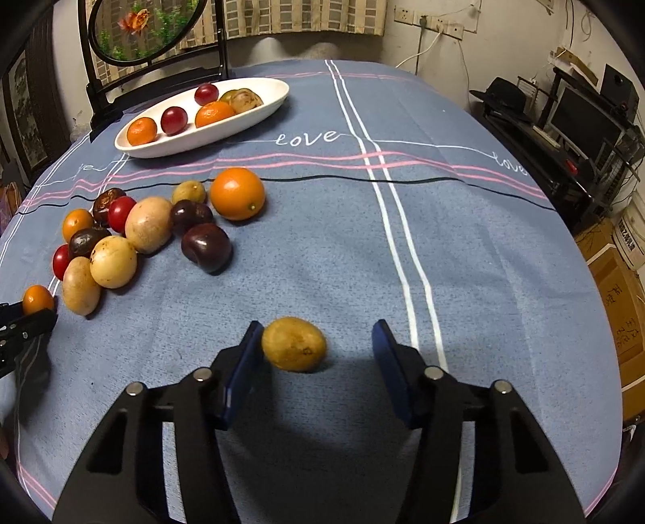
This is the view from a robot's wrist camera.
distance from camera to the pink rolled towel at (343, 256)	Pink rolled towel not visible
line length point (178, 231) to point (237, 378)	11 centimeters
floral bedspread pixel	Not in this picture
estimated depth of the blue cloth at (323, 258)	15 centimeters
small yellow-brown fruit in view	True
